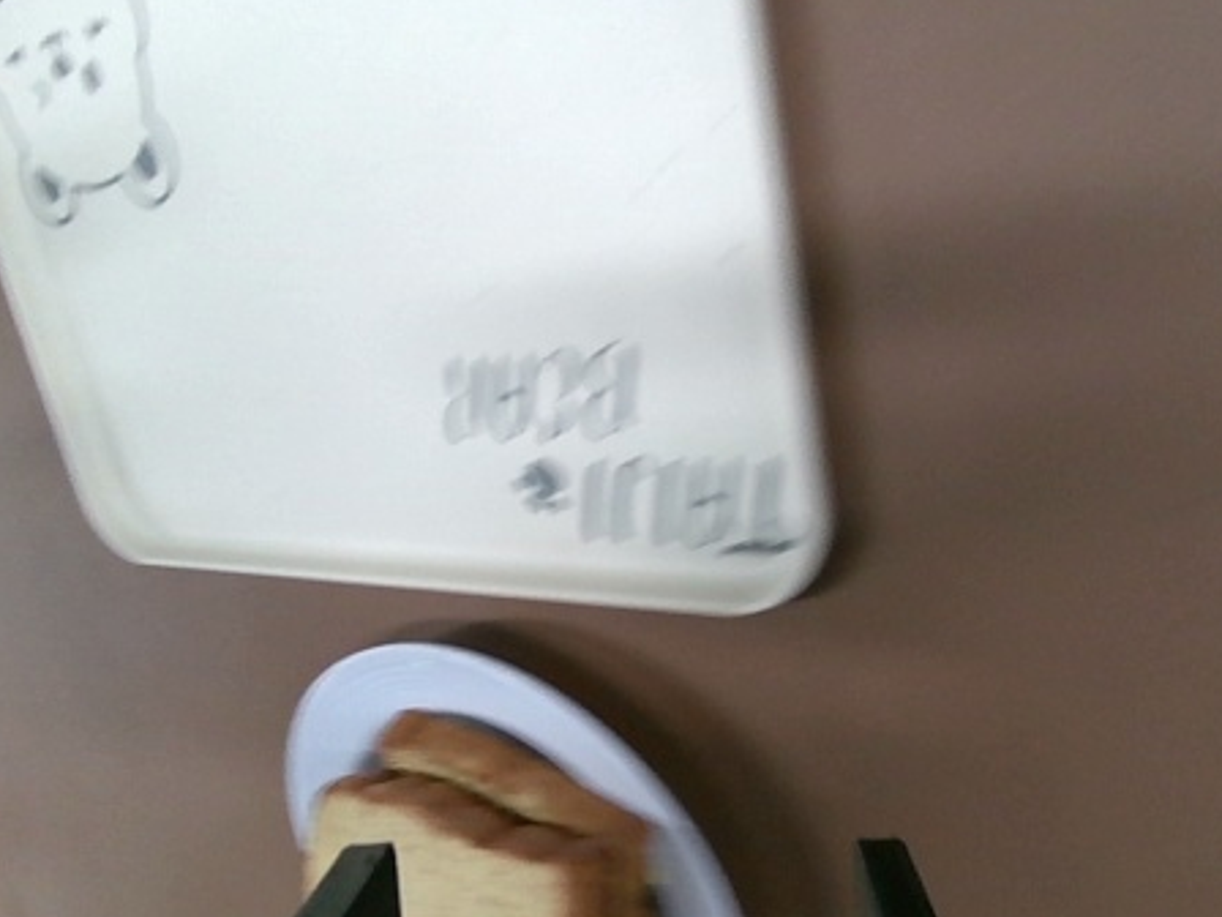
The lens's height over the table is 10.8 inches.
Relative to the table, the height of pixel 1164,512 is 0.0 inches.
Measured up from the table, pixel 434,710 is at 1.1 inches.
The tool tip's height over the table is 6.6 inches.
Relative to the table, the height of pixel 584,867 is 2.3 inches.
